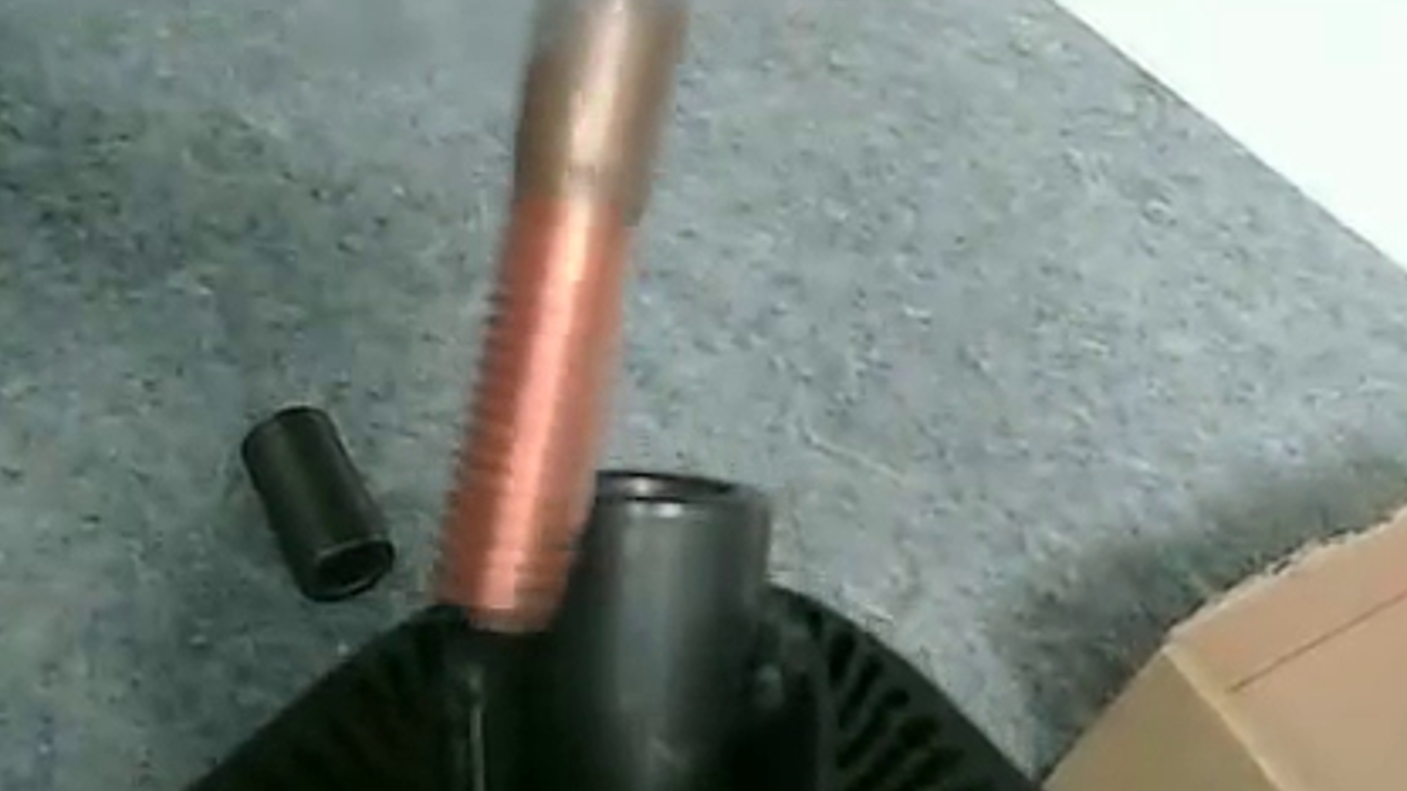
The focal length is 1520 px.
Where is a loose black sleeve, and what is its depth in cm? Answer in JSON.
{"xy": [312, 508], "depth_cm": 27.8}
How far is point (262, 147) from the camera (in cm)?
36.3
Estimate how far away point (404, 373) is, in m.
0.325
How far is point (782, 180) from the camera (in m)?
0.419
